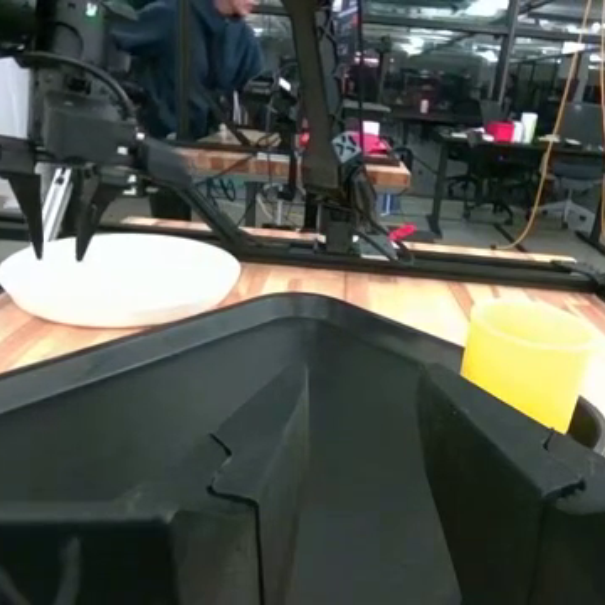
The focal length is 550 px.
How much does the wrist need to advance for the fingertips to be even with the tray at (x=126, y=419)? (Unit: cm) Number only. 24.3
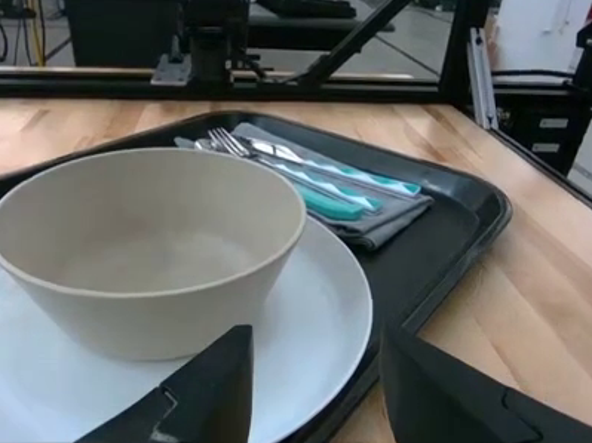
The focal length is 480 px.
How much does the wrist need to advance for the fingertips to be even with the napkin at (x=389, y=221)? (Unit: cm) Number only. 28.0
